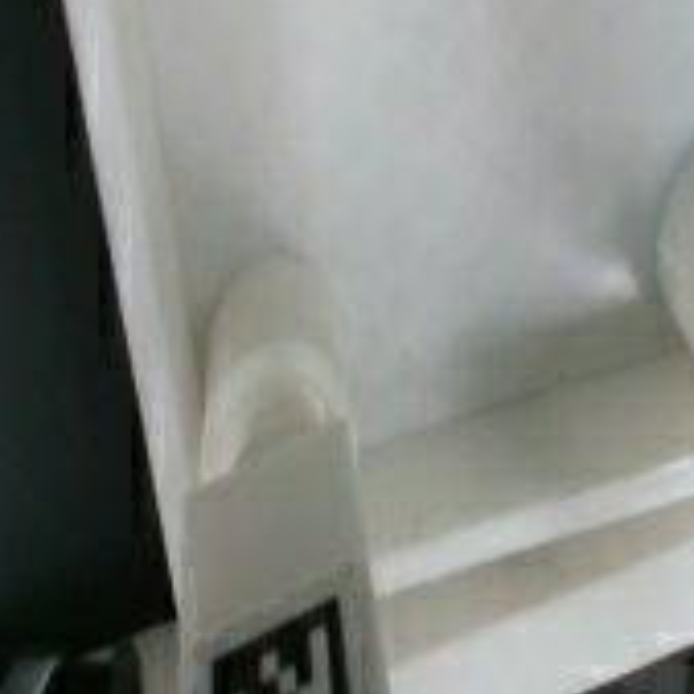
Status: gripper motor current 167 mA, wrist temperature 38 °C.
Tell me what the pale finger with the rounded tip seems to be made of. It seems to be made of off-white plastic.
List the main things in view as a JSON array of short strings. ["white tray-like surface with raised edges", "pale gripper finger with a rounded tip", "black-and-white square marker", "rounded white object at the right edge", "dark area on the left"]
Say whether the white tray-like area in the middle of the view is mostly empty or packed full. It is mostly empty, with only a rounded white object partly visible at the right edge.
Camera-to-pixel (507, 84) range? 0.149 m.
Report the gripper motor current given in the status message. 167 mA
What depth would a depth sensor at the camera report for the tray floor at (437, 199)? 0.154 m.
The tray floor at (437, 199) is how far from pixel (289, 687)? 0.082 m.
